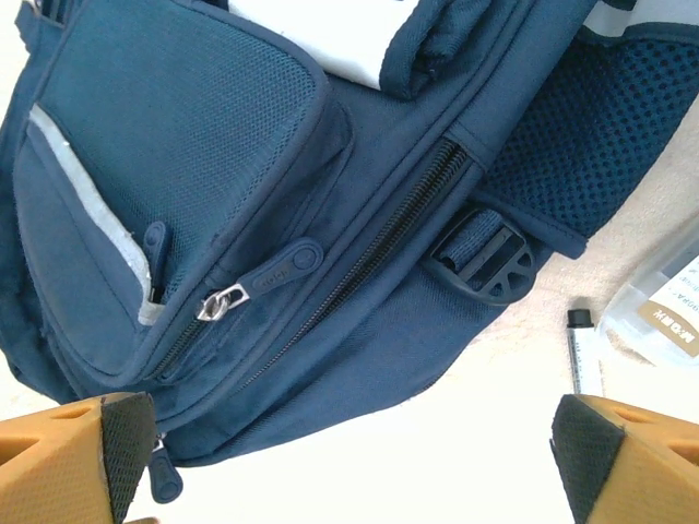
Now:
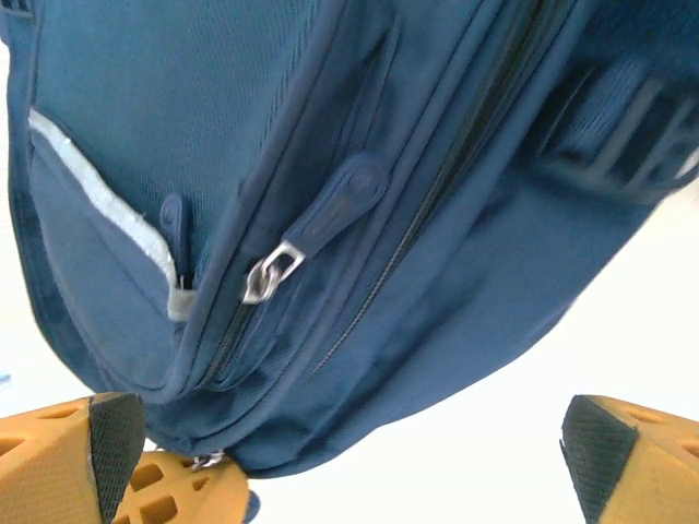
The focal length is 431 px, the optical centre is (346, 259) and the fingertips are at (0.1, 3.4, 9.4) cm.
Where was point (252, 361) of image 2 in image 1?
[194, 365]
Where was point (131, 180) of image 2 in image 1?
[124, 199]
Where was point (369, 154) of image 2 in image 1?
[312, 239]
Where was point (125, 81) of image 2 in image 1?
[133, 113]
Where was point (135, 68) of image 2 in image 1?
[145, 107]
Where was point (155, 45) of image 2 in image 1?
[167, 97]
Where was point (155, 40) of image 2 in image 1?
[168, 94]
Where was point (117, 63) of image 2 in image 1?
[130, 97]
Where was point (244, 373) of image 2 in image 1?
[186, 374]
